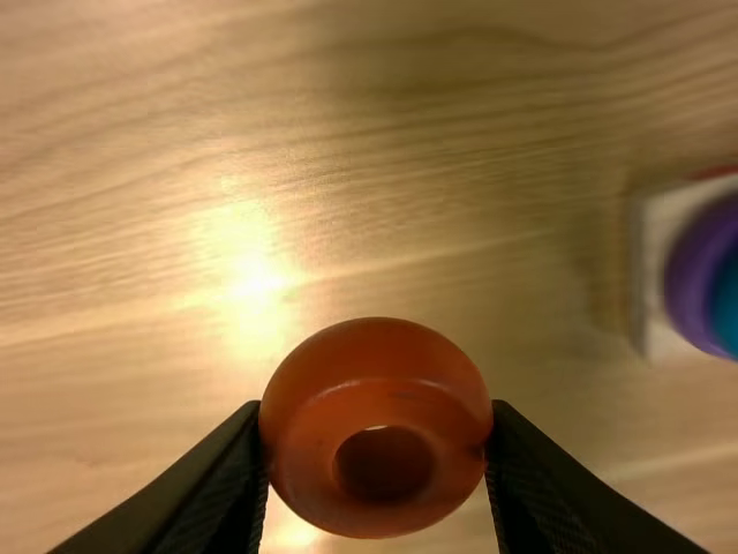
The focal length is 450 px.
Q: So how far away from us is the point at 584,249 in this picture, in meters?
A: Approx. 0.209 meters
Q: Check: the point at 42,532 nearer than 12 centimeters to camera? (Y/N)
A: N
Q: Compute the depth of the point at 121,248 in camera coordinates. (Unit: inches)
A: Approx. 7.5 inches
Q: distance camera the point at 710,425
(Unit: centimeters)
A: Approx. 26.0 centimeters
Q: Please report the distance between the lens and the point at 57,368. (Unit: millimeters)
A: Approx. 210 millimeters
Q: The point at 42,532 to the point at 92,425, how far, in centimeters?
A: Approx. 8.5 centimeters
